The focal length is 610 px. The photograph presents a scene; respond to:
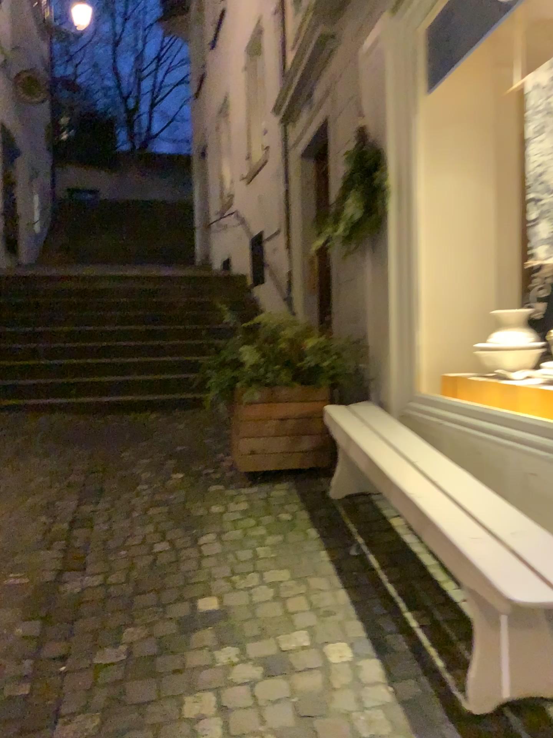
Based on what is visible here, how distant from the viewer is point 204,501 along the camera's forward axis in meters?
3.17

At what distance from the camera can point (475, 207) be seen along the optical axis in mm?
3102

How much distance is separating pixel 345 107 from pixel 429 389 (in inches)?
81.2

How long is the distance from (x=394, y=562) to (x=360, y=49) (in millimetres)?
2872

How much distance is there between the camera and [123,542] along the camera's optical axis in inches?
109

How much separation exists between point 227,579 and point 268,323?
1571mm

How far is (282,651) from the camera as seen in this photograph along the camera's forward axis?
1914mm

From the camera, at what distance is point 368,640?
194 cm

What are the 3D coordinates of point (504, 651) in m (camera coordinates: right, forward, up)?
(0.62, 1.64, -0.78)

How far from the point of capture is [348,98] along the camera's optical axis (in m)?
3.91

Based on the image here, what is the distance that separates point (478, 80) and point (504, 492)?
82.7 inches

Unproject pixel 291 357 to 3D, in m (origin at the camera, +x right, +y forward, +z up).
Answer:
(0.09, 3.41, 0.02)

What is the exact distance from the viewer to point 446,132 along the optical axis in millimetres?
3086

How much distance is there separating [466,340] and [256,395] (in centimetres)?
115

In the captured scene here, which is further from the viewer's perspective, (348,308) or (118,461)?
(118,461)

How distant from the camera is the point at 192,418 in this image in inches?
191

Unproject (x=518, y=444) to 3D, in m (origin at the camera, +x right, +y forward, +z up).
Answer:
(0.87, 2.19, -0.30)

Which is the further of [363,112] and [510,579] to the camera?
[363,112]

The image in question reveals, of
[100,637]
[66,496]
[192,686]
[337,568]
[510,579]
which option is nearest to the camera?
[510,579]

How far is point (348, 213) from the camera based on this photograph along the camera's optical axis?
3098mm

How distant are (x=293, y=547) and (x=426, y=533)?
0.83 meters

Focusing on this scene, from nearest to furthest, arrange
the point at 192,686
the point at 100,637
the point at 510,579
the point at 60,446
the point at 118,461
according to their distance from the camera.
the point at 510,579 → the point at 192,686 → the point at 100,637 → the point at 118,461 → the point at 60,446

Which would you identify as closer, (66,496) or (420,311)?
(420,311)
